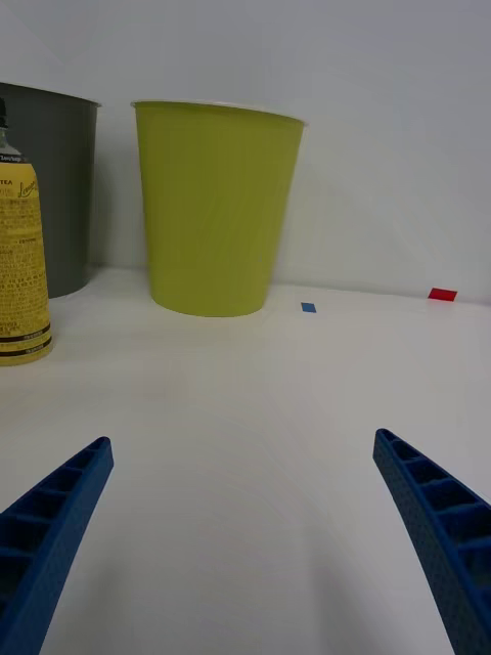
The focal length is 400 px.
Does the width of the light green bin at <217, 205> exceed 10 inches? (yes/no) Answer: no
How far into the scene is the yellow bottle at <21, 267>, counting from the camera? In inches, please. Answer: 12.5 inches
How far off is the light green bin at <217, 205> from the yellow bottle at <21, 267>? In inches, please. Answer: 8.2 inches
